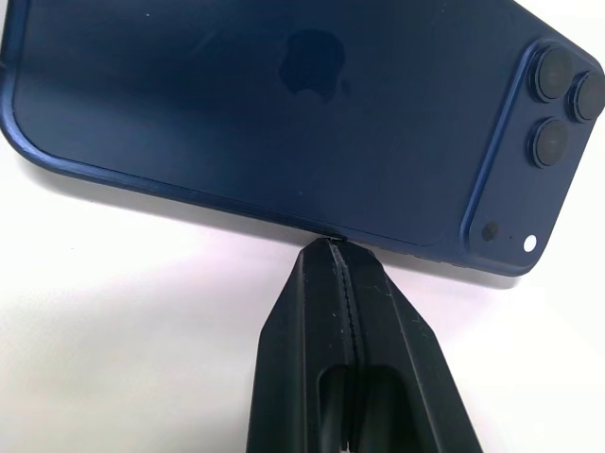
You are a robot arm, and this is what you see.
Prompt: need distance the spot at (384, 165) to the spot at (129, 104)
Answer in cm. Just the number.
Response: 6.0

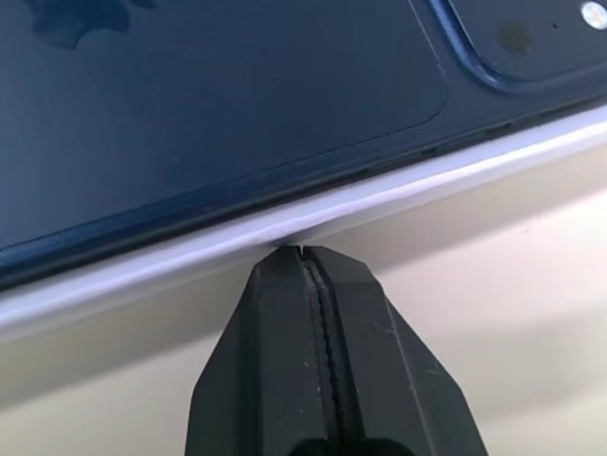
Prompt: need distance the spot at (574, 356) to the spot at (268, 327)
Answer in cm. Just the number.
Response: 7.9

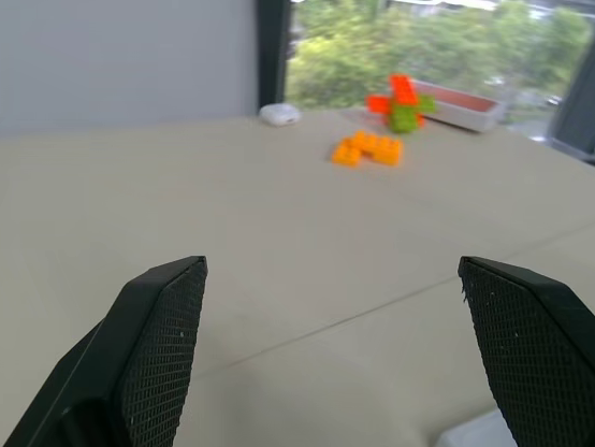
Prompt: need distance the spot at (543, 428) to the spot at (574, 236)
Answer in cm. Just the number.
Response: 40.7

